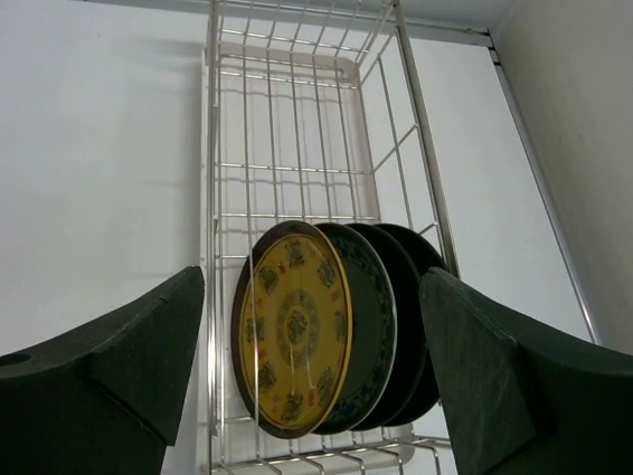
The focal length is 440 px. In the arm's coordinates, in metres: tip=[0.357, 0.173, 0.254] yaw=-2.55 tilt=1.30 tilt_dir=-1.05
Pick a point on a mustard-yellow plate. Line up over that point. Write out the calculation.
Mustard-yellow plate: at (301, 321)
Spot straight below the gripper: (239, 360)
Error right in the picture ~ 0.037 m
Error up in the picture ~ 0.021 m
Picture right, in the arm's axes = (cos(yaw), sin(yaw)) = (cos(-2.55), sin(-2.55)) = (-0.830, -0.558)
Picture up, in the arm's axes = (-sin(yaw), cos(yaw)) = (0.558, -0.830)
Move = error right * picture right + error up * picture up = 0.037 * (-0.830, -0.558) + 0.021 * (0.558, -0.830) = (-0.019, -0.038) m
Target = tip + move = (0.357, 0.173) + (-0.019, -0.038) = (0.338, 0.135) m
Length of the move = sqrt((-0.019)**2 + (-0.038)**2) = 0.042 m
Lined up to begin with (within 0.02 m)? 0.042 >= 0.02, so no
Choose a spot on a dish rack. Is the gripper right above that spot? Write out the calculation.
Dish rack: at (315, 127)
Spot straight below the gripper: (239, 360)
Error right in the picture ~ 0.070 m
Error up in the picture ~ 0.257 m
Picture right, in the arm's axes = (cos(yaw), sin(yaw)) = (cos(-2.55), sin(-2.55)) = (-0.830, -0.558)
Picture up, in the arm's axes = (-sin(yaw), cos(yaw)) = (0.558, -0.830)
Move = error right * picture right + error up * picture up = 0.070 * (-0.830, -0.558) + 0.257 * (0.558, -0.830) = (0.085, -0.252) m
Target = tip + move = (0.357, 0.173) + (0.085, -0.252) = (0.442, -0.079) m
Length of the move = sqrt(0.085**2 + (-0.252)**2) = 0.266 m
Lined up (within 0.02 m)? 0.266 >= 0.02, so no
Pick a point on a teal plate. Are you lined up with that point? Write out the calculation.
Teal plate: at (370, 287)
Spot straight below the gripper: (239, 360)
Error right in the picture ~ 0.078 m
Error up in the picture ~ 0.039 m
Picture right, in the arm's axes = (cos(yaw), sin(yaw)) = (cos(-2.55), sin(-2.55)) = (-0.830, -0.558)
Picture up, in the arm's axes = (-sin(yaw), cos(yaw)) = (0.558, -0.830)
Move = error right * picture right + error up * picture up = 0.078 * (-0.830, -0.558) + 0.039 * (0.558, -0.830) = (-0.043, -0.076) m
Target = tip + move = (0.357, 0.173) + (-0.043, -0.076) = (0.314, 0.097) m
Length of the move = sqrt((-0.043)**2 + (-0.076)**2) = 0.087 m
Lined up (within 0.02 m)? 0.087 >= 0.02, so no
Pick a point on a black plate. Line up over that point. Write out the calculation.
Black plate: at (409, 360)
Spot straight below the gripper: (239, 360)
Error right in the picture ~ 0.096 m
Error up in the picture ~ -0.011 m
Picture right, in the arm's axes = (cos(yaw), sin(yaw)) = (cos(-2.55), sin(-2.55)) = (-0.830, -0.558)
Picture up, in the arm's axes = (-sin(yaw), cos(yaw)) = (0.558, -0.830)
Move = error right * picture right + error up * picture up = 0.096 * (-0.830, -0.558) + (-0.011) * (0.558, -0.830) = (-0.086, -0.044) m
Target = tip + move = (0.357, 0.173) + (-0.086, -0.044) = (0.271, 0.129) m
Length of the move = sqrt((-0.086)**2 + (-0.044)**2) = 0.097 m
Lined up to begin with (within 0.02 m)? 0.097 >= 0.02, so no
